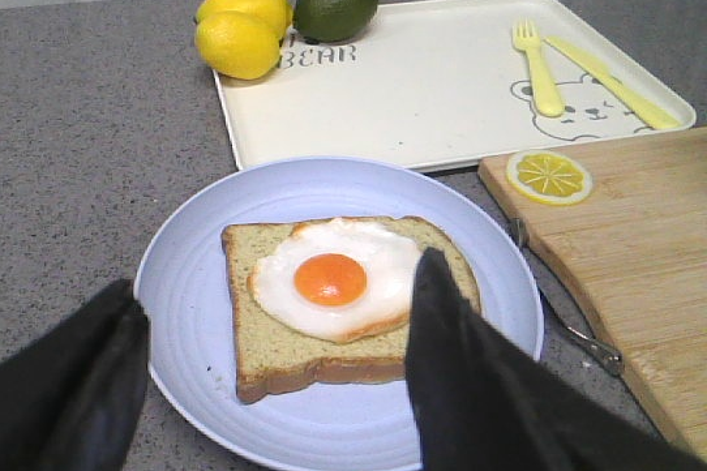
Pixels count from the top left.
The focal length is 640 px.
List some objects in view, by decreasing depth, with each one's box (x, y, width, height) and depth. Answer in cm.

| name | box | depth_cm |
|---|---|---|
| metal utensil | [513, 20, 52, 97] | 54.3 |
| yellow lemon | [194, 10, 85, 70] | 53.7 |
| yellow knife | [545, 37, 136, 92] | 52.6 |
| lemon slice | [506, 150, 88, 55] | 44.6 |
| wooden cutting board | [479, 127, 228, 332] | 39.5 |
| fried egg | [249, 218, 171, 125] | 35.0 |
| metal utensil | [510, 218, 114, 159] | 34.6 |
| bread slice | [222, 217, 258, 186] | 32.8 |

